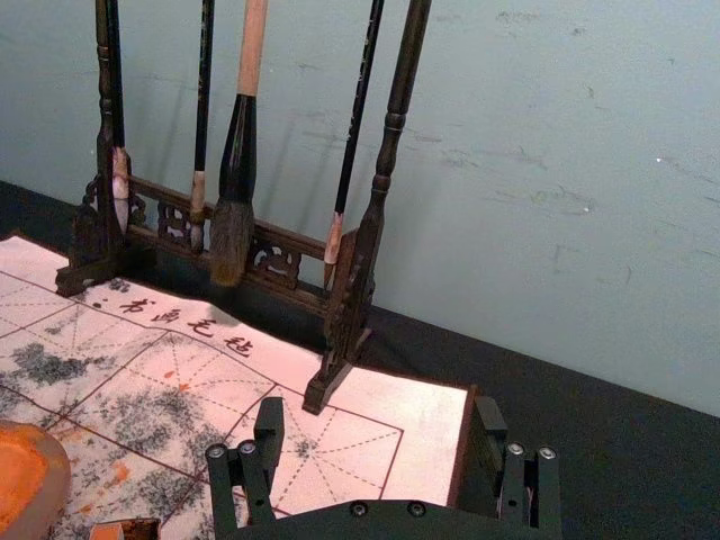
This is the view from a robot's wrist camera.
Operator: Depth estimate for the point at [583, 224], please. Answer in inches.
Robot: The point at [583, 224] has a depth from the camera of 15.0 in.
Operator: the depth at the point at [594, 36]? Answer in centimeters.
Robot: From the viewpoint of this photo, the point at [594, 36] is 33.8 cm away.
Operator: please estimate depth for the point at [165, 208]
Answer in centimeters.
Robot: The point at [165, 208] sits 37.9 cm from the camera.
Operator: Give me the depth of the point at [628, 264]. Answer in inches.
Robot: In this image, the depth of the point at [628, 264] is roughly 15.0 in.
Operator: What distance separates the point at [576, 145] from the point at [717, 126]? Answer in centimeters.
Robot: A straight line from the point at [576, 145] to the point at [717, 126] would be 9.6 cm long.
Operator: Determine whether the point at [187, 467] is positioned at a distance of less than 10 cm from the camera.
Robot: No.
